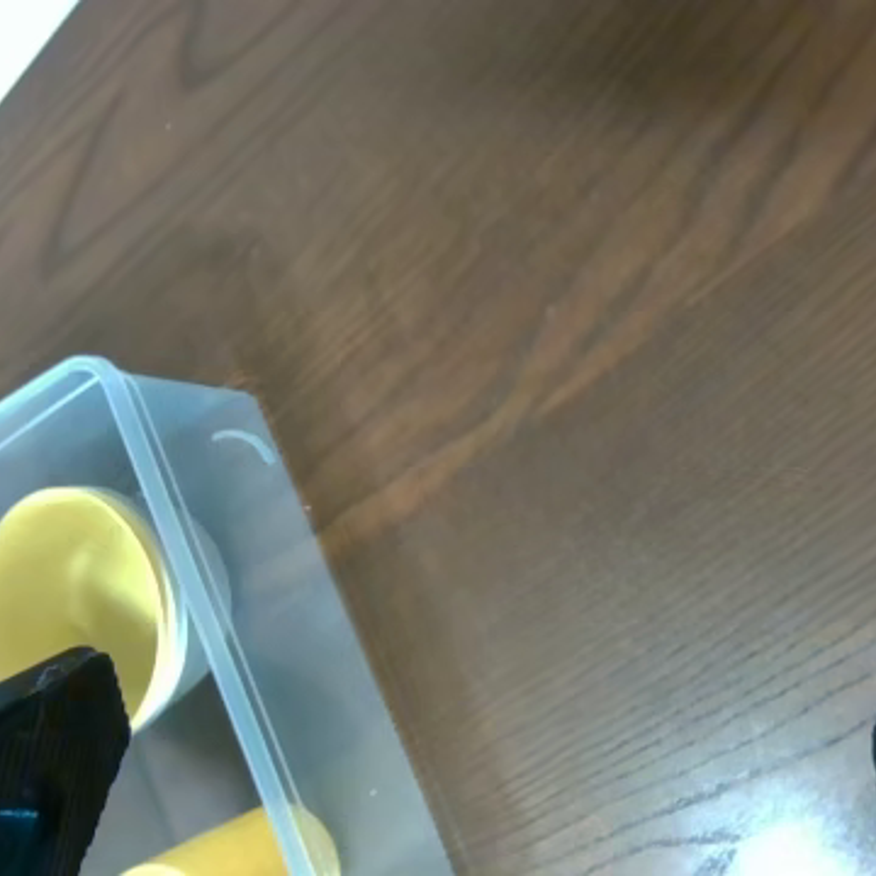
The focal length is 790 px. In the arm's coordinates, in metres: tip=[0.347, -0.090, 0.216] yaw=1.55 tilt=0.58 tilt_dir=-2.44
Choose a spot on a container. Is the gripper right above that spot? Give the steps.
Container: at (23, 448)
Going straight down, the gripper lands at: (726, 527)
Error right in the picture ≈ -0.279 m
Error up in the picture ≈ 0.026 m
Picture right, in the arm's axes = (cos(yaw), sin(yaw)) = (cos(1.55), sin(1.55)) = (0.021, 1.000)
Picture up, in the arm's axes = (-sin(yaw), cos(yaw)) = (-1.000, 0.021)
Move = error right × picture right + error up × picture up = -0.279 × (0.021, 1.000) + 0.026 × (-1.000, 0.021) = (-0.032, -0.278) m
New position = tip + move = (0.347, -0.090) + (-0.032, -0.278) = (0.315, -0.368) m
Length of the move = √((-0.032)² + (-0.278)²) = 0.280 m
Lined up (within 0.02 m)? 0.280 ≥ 0.02, so no
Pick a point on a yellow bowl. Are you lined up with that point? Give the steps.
Yellow bowl: at (71, 580)
Going straight down, the gripper lands at: (726, 527)
Error right in the picture ≈ -0.285 m
Error up in the picture ≈ -0.036 m
Picture right, in the arm's axes = (cos(yaw), sin(yaw)) = (cos(1.55), sin(1.55)) = (0.021, 1.000)
Picture up, in the arm's axes = (-sin(yaw), cos(yaw)) = (-1.000, 0.021)
Move = error right × picture right + error up × picture up = -0.285 × (0.021, 1.000) + (-0.036) × (-1.000, 0.021) = (0.030, -0.286) m
New position = tip + move = (0.347, -0.090) + (0.030, -0.286) = (0.377, -0.376) m
Length of the move = √(0.030² + (-0.286)²) = 0.288 m
Lined up (within 0.02 m)? 0.288 ≥ 0.02, so no
